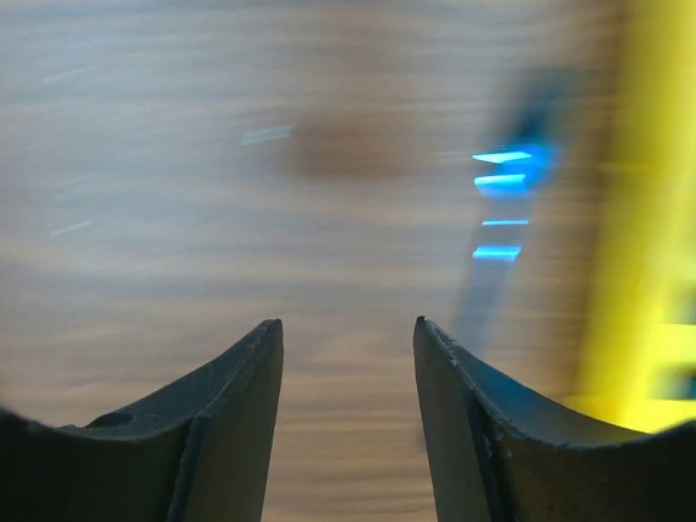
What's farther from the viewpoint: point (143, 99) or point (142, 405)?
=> point (143, 99)
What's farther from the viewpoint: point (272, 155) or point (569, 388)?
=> point (569, 388)
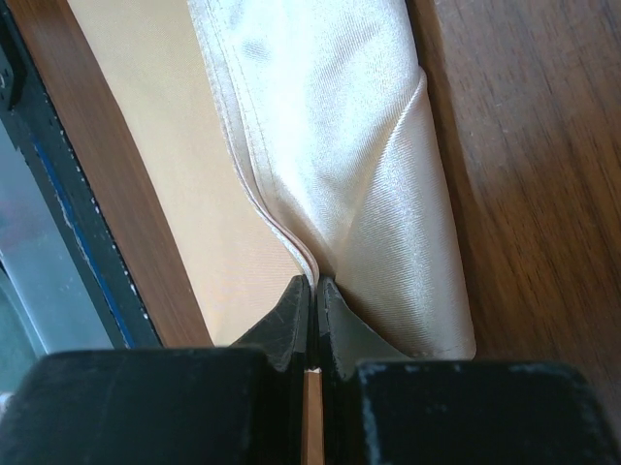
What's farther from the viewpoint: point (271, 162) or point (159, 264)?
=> point (159, 264)
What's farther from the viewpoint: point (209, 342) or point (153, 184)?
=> point (209, 342)
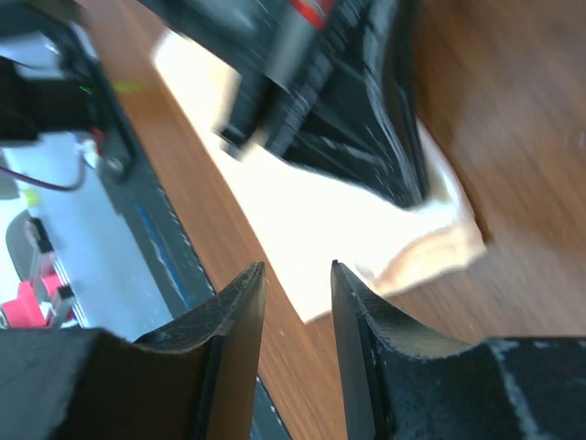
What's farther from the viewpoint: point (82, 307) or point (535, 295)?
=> point (82, 307)
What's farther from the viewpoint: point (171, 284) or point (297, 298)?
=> point (171, 284)
